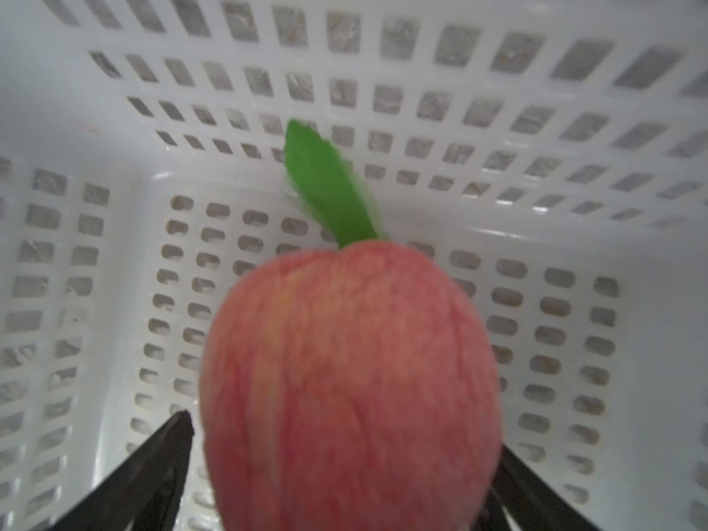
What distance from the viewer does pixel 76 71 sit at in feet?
0.25

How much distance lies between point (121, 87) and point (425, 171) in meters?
0.10

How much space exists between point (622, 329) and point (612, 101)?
0.260 ft

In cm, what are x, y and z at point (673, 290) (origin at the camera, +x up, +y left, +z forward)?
(-0.8, -10.5, 11.1)

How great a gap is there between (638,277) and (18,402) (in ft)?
0.70

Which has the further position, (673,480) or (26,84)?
(673,480)

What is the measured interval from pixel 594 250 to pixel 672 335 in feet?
0.11

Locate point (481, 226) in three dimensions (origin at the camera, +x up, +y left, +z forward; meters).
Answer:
(0.013, -0.045, 0.112)

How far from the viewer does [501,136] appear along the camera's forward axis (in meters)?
0.09

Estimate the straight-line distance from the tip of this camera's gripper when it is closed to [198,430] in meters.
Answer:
0.06

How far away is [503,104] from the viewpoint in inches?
3.07

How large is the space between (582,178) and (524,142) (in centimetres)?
2.8

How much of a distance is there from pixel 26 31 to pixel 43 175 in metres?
0.04

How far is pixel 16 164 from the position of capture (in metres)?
0.07

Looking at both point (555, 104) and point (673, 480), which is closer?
point (555, 104)

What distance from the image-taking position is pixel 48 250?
0.09m

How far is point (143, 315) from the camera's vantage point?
0.11 meters

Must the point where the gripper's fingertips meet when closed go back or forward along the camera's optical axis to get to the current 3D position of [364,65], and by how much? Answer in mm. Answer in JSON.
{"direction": "back", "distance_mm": 22}

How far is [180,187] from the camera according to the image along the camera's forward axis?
0.11 meters

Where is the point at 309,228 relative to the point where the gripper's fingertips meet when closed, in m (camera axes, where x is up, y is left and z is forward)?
(0.062, 0.008, 0.016)

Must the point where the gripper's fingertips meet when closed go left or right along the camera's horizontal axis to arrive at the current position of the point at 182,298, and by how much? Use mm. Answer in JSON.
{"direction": "left", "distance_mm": 59}

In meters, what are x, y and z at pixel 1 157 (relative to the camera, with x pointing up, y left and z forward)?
(0.027, 0.094, 0.069)

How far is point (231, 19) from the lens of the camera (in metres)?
0.07

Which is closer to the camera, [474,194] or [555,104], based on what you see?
[555,104]

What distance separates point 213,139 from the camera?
0.352 feet
